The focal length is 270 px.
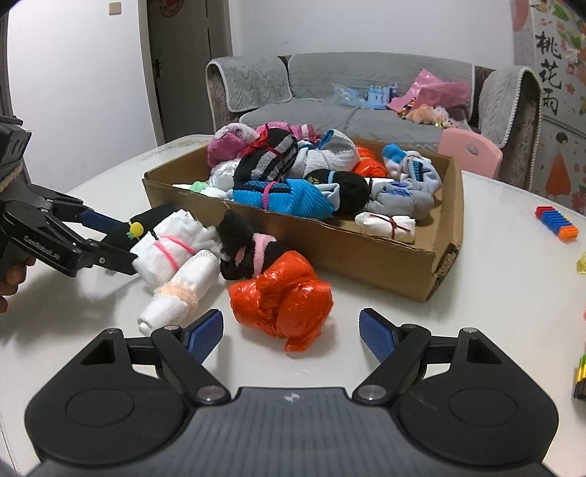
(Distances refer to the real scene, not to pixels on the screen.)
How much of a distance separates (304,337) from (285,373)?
24mm

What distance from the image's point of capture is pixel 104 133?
1.169 meters

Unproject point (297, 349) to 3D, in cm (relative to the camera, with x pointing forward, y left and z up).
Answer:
(14.7, -0.3, -5.6)

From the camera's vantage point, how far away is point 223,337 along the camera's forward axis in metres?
0.164

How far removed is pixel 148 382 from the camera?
0.053 m

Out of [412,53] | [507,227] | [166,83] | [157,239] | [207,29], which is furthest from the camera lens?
[166,83]

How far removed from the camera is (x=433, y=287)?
6.36 inches

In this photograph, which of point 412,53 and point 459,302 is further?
point 412,53

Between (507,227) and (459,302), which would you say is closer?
(459,302)

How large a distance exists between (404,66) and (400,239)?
4.893 feet

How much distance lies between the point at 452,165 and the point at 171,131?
271.3 cm

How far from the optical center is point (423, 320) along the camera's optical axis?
0.161m

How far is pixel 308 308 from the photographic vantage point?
0.134 meters

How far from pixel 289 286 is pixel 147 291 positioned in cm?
13.4

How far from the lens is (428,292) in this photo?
6.42 inches

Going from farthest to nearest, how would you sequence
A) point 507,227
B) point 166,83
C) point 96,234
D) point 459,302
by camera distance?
point 166,83 → point 96,234 → point 507,227 → point 459,302

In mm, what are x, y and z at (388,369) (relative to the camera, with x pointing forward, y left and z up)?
(68, -27, -33)

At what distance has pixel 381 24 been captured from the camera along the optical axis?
1161 mm

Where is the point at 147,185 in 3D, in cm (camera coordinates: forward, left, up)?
(28.7, 17.0, 7.6)

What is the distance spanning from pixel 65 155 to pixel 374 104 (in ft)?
5.462

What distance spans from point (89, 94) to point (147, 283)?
1.532 m

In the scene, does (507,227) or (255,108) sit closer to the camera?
(507,227)

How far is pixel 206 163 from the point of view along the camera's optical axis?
36.2cm
